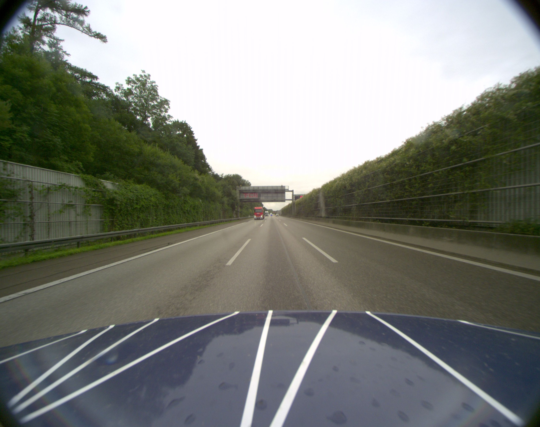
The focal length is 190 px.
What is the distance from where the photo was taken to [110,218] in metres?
13.7

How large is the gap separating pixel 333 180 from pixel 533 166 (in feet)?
55.7

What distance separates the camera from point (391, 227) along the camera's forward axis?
956 centimetres

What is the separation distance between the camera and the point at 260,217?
54.7 meters

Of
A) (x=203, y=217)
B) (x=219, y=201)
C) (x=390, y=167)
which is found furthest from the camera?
(x=219, y=201)

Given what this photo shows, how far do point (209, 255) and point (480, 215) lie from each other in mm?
9868

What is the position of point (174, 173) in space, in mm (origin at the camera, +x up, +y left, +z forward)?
(5315, 12111, 23816)

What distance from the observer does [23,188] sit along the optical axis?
9.09m

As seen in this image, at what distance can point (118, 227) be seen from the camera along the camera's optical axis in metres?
14.1

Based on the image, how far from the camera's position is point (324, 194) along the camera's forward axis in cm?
2292

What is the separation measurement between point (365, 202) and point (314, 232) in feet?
14.2

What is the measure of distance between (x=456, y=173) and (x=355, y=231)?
7012 millimetres

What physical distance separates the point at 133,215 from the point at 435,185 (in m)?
20.2

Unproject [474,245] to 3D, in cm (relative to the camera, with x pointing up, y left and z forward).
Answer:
(-89, -610, 568)

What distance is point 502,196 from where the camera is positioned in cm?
573

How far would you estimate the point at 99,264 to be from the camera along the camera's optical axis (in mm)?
7085

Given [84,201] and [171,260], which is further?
[84,201]

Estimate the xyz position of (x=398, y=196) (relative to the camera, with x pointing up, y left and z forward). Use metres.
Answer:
(1.06, -6.89, 10.29)

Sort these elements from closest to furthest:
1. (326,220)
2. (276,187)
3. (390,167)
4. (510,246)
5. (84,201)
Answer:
1. (510,246)
2. (390,167)
3. (84,201)
4. (326,220)
5. (276,187)

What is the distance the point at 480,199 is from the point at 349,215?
10.3 meters

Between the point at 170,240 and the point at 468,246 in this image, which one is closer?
the point at 468,246

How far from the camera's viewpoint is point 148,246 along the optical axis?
11.0 metres

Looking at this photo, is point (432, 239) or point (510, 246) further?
point (432, 239)
